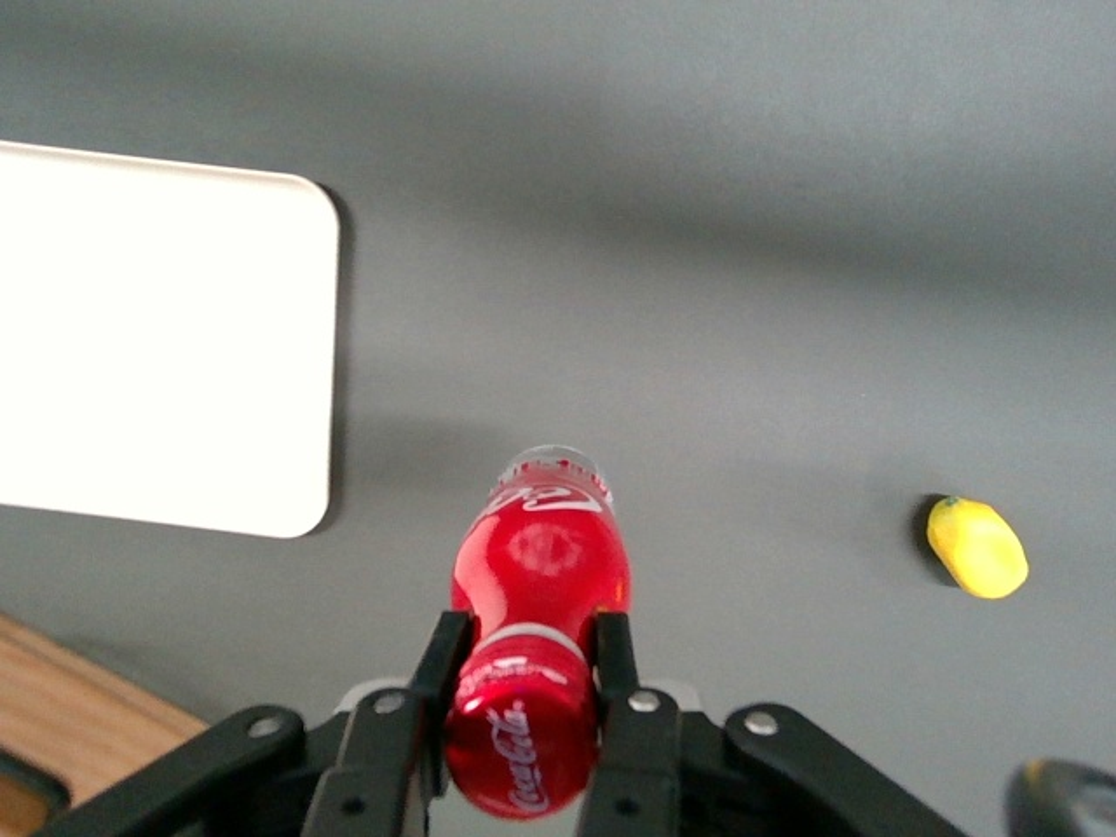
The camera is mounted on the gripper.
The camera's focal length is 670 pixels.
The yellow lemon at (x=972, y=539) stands 4.5 cm high.
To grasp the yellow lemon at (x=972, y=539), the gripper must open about 5.0 cm.
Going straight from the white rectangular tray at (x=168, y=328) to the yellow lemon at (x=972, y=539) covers 59.4 cm.
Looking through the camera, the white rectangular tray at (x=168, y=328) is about 48.5 cm away.
